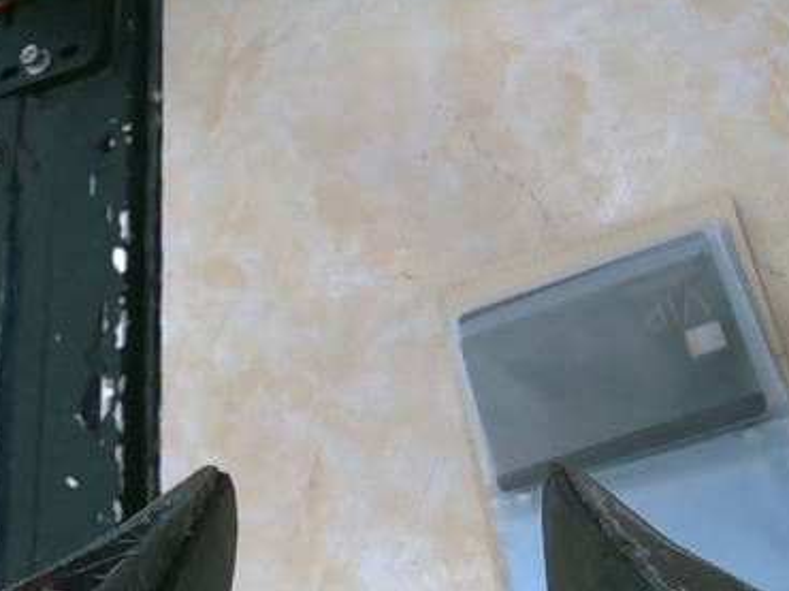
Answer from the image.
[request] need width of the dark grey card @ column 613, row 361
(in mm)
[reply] ~60 mm
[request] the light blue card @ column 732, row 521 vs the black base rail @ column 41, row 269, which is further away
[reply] the black base rail
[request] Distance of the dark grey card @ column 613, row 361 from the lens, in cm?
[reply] ~29.0 cm
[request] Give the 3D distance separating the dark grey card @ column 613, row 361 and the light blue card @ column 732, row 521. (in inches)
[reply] ~2.4 in
